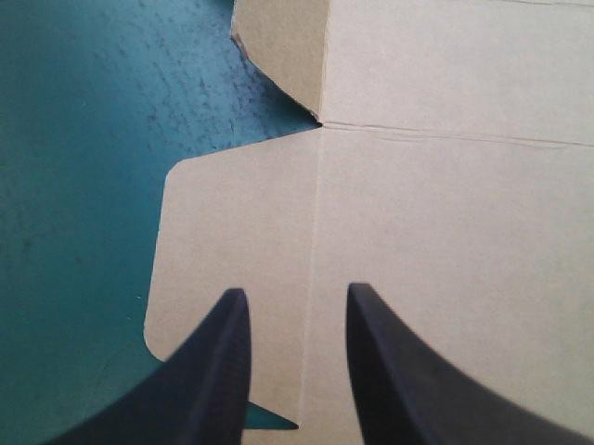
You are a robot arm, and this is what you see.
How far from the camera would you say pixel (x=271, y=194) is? 29.4 cm
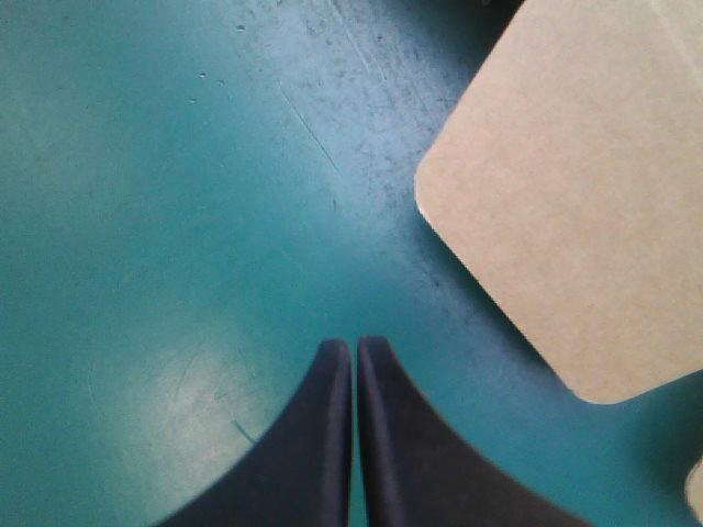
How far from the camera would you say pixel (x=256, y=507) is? 6.1 cm
